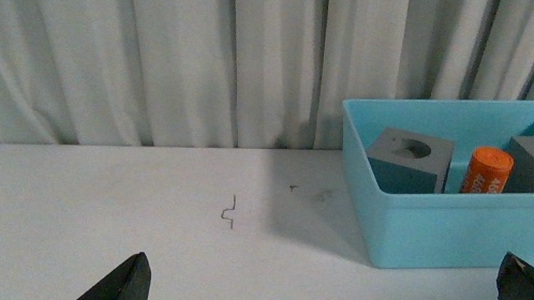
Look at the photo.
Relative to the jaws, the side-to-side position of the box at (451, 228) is 16.8 centimetres right.
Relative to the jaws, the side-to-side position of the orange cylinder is 22.1 centimetres right.
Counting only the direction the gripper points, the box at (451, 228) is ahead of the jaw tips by 26.3 centimetres.
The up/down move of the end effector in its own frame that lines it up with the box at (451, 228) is 19.7 centimetres down.
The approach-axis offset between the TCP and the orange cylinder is 31.9 centimetres.
